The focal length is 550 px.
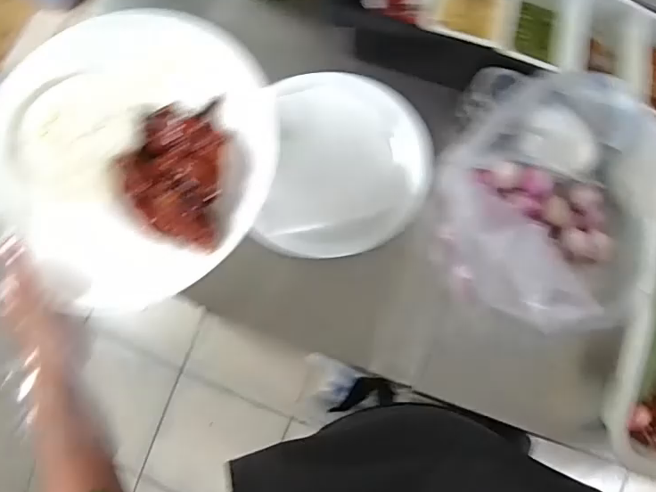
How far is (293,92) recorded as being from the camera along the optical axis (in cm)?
52.7

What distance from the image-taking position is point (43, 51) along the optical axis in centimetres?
41.5

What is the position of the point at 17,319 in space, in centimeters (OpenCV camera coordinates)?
(-22.5, 5.1, 35.0)

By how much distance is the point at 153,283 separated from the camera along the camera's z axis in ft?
1.323

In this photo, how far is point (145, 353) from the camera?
1317 mm

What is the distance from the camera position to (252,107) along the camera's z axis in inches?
17.16

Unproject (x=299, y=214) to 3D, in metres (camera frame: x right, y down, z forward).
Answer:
(-0.026, -0.028, 0.490)

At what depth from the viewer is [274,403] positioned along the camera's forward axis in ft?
3.979

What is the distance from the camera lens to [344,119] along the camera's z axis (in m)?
0.512

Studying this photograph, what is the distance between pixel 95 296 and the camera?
39.3 centimetres

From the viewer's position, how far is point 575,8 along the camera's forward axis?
0.487m

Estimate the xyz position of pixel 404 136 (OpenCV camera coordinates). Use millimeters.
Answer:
(73, -104, 508)
